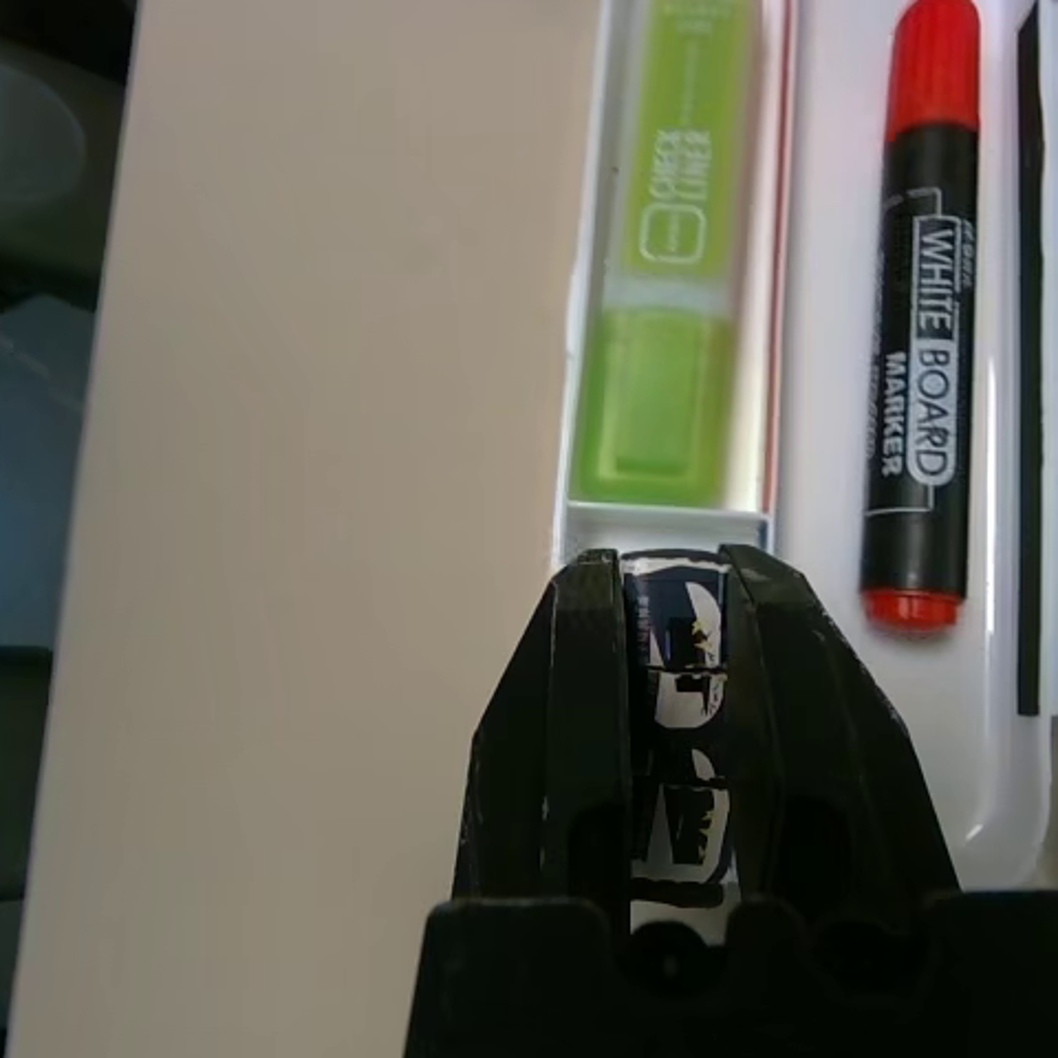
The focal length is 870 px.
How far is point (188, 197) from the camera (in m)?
0.18
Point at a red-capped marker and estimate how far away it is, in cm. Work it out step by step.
Position in the image: (924, 347)
Opposite edges: (877, 314), (972, 317)
Size in the image = √((972 - 877)² + (317 - 314)²) = 95 px
Real size ≈ 1.6 cm
Distance = focal length · real size / size in the image = 870 · 1.6 / 95 = 14.7 cm
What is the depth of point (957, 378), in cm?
14.9
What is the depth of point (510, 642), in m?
0.16
